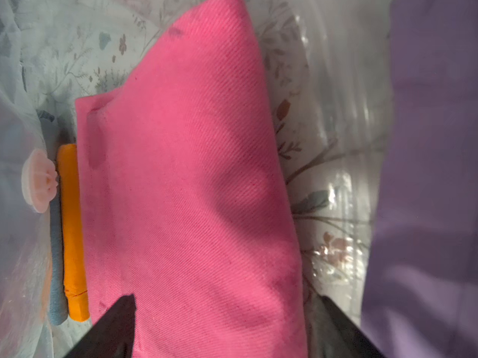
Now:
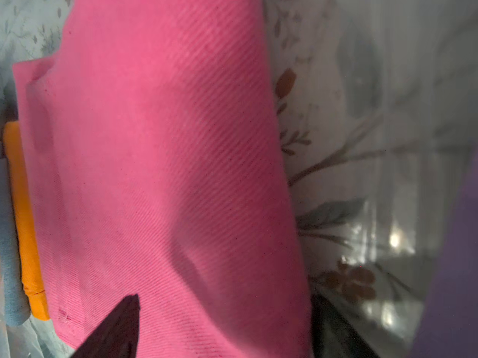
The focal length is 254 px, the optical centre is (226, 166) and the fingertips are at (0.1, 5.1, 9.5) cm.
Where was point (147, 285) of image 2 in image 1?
[180, 267]
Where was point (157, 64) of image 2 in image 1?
[200, 99]
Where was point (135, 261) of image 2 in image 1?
[171, 248]
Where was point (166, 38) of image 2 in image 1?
[205, 84]
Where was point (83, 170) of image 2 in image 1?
[132, 178]
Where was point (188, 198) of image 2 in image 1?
[216, 190]
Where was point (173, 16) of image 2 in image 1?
[210, 73]
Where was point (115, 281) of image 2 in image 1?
[153, 268]
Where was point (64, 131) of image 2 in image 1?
[118, 149]
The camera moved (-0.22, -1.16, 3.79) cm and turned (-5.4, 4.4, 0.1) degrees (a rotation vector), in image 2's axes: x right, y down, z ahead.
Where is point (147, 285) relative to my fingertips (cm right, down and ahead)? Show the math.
Match in image 1: (180, 267)
Lens distortion: small
Corrected for the turn = (180, 267) rotated by (5.4, -4.4, -0.1) degrees = (162, 242)
Disparity in y = 242 - 285 = -43 px
Pixels from centre = 242 - 166 = 76 px
Depth = (focal length * move down - pixels from centre * move ahead) / disparity = (254 * (-1.16) - 76 * 3.79) / (-43) = (-294.64 - 288.04) / (-43) = -582.68 / (-43) = 13.6 cm
Right of the camera ≈ -4.2 cm
Down from the camera ≈ 6.0 cm
Offset = (right, down, depth) - fingertips = (-4.2, 6.0, 13.6) - (0.1, 5.1, 9.5) = (-4.3, 0.9, 4.1) cm
Would closing now pinch that exact spot? no
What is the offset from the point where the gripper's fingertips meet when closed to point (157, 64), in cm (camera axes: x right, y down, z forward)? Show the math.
Match in image 1: (200, 99)
Lens distortion: small, but non-square pixels can throw off triangulation
Depth by eye ≈ 8.6 cm
Right of the camera ≈ -2.3 cm
Down from the camera ≈ -3.2 cm
Offset = (right, down, depth) - fingertips = (-2.3, -3.2, 8.6) - (0.1, 5.1, 9.5) = (-2.4, -8.3, -0.9) cm
Would closing now pinch that exact spot? no
